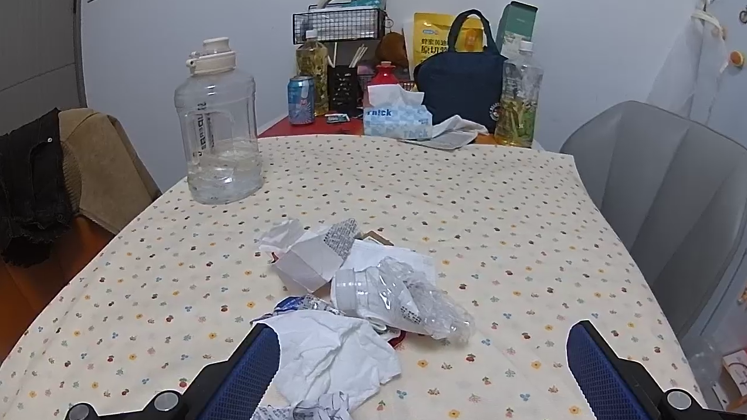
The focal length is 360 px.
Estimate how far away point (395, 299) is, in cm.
24.6
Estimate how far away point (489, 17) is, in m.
0.983
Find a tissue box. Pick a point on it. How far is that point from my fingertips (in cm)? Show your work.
Where the fingertips would meet: at (419, 319), depth ≈ 13.1 cm
Tissue box: at (409, 123), depth ≈ 70.1 cm
Ahead = object depth − fingertip depth = 70.1 − 13.1 = 57.0 cm
Right of the fingertips ≈ -2.2 cm
Down from the fingertips ≈ -23.7 cm
Straight-line distance = √(ahead² + right² + down²) = √(57.0² + (-2.2)² + (-23.7)²) = 61.8 cm
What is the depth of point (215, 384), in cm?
7.2
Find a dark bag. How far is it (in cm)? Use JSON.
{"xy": [457, 83], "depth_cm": 77.4}
